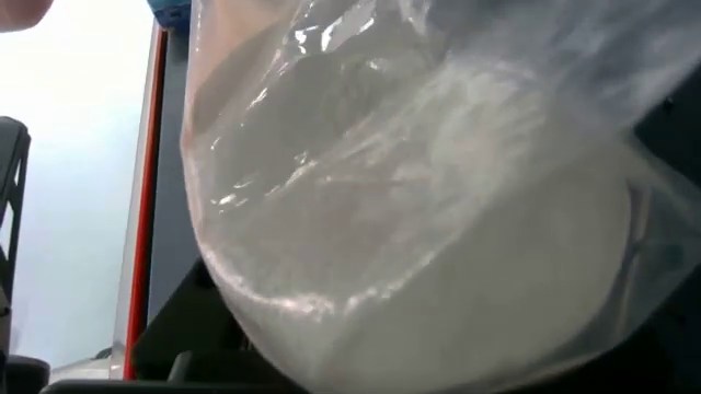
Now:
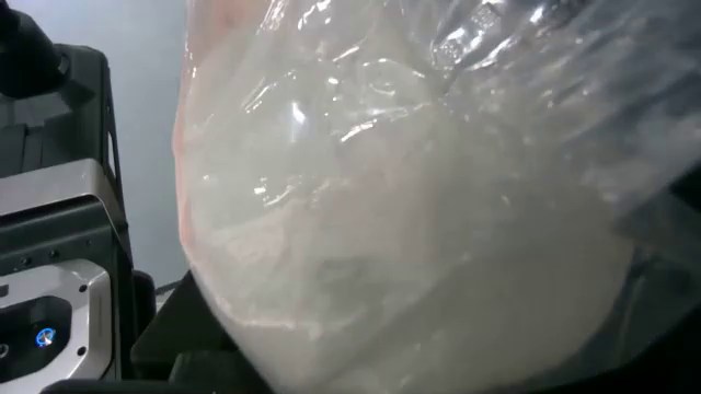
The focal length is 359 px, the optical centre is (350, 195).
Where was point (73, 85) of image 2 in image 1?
out of view
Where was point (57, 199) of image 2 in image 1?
out of view
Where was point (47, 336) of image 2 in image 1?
out of view
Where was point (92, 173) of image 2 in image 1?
out of view
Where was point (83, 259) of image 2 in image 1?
out of view
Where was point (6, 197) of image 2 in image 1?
out of view
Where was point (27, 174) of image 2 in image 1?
out of view
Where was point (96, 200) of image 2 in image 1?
out of view
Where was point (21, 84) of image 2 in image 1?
out of view
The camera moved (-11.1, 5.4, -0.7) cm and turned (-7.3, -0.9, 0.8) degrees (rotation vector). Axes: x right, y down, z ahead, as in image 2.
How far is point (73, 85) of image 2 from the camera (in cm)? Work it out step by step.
Match in image 1: out of view, so can't triangulate
Estimated depth ≈ 41.6 cm
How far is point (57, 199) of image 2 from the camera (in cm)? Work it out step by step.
Match in image 1: out of view, so can't triangulate
Estimated depth ≈ 33.7 cm
